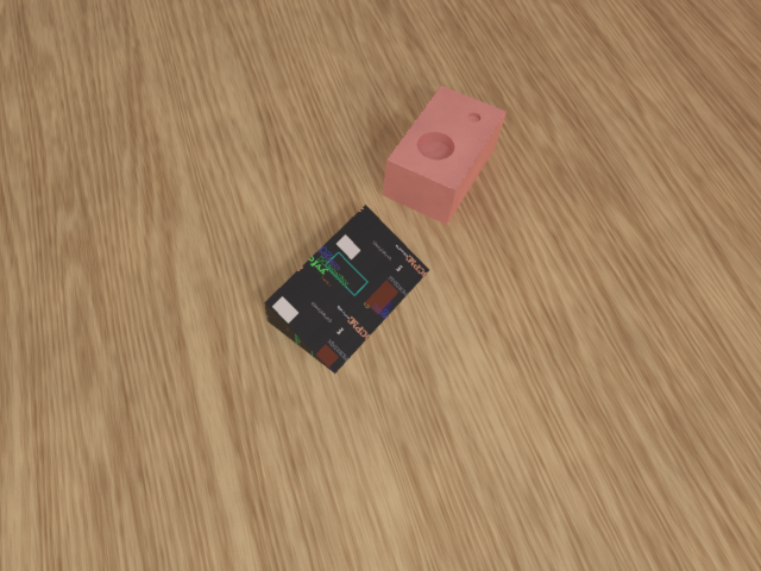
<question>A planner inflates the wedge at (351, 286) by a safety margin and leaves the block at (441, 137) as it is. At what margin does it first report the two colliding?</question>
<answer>27 mm</answer>
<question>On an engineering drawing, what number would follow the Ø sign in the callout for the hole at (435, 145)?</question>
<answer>23 mm</answer>
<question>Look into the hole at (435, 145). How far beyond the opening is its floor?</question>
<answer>8 mm</answer>
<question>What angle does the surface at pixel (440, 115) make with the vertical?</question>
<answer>90°</answer>
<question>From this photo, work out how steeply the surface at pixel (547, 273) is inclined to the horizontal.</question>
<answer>0°</answer>
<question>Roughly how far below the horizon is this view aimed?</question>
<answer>58°</answer>
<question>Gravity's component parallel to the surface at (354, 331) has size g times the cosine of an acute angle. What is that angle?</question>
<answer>67°</answer>
